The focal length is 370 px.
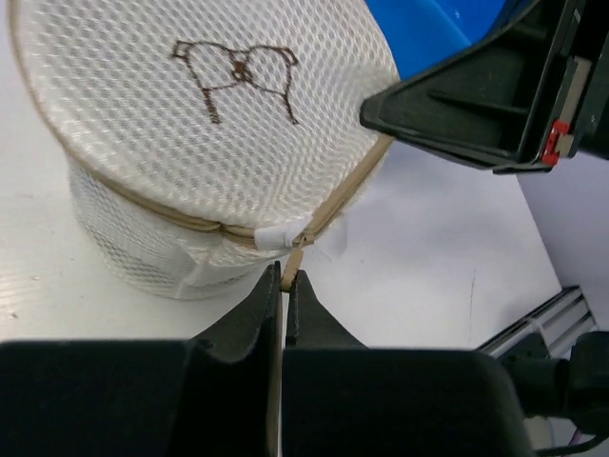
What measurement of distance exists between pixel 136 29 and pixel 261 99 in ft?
0.154

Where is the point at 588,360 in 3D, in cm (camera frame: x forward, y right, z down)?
(36.1, 28.0, 12.7)

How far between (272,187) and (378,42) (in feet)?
0.347

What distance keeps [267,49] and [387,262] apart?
29.4cm

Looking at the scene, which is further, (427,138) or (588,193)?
(588,193)

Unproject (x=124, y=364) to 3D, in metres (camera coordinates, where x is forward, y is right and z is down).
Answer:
(0.032, -0.016, 0.012)

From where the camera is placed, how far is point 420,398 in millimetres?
31

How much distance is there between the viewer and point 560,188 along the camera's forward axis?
620 millimetres

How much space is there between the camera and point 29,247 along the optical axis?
0.768 feet

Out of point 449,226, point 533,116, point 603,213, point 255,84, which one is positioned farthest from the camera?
point 603,213

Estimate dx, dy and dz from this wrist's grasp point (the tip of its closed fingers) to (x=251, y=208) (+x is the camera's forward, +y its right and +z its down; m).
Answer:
(-0.017, -0.012, -0.026)

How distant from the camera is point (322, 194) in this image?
0.157 m

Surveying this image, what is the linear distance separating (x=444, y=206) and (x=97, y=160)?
458 mm

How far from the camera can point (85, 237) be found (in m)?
0.252

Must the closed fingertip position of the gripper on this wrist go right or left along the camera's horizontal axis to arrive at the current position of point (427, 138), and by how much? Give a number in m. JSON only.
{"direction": "right", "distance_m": 0.070}

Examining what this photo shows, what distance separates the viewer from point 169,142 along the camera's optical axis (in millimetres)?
118

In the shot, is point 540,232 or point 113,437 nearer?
point 113,437

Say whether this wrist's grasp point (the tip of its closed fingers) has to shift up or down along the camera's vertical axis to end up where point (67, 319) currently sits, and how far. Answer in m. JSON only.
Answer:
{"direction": "down", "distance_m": 0.038}

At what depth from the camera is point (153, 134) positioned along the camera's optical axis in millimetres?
115

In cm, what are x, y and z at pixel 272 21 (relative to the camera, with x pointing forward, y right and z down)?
(15.5, -1.3, -8.8)

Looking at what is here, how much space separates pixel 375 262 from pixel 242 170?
28.3 cm

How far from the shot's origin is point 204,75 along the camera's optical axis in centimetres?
12.9

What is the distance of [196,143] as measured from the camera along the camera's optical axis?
12.4 centimetres

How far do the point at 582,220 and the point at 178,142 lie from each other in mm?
696

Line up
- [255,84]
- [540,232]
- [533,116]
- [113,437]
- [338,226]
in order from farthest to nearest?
1. [540,232]
2. [338,226]
3. [533,116]
4. [255,84]
5. [113,437]

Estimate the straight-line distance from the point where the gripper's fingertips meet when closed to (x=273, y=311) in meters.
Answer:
0.051

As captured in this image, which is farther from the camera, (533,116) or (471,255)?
(471,255)
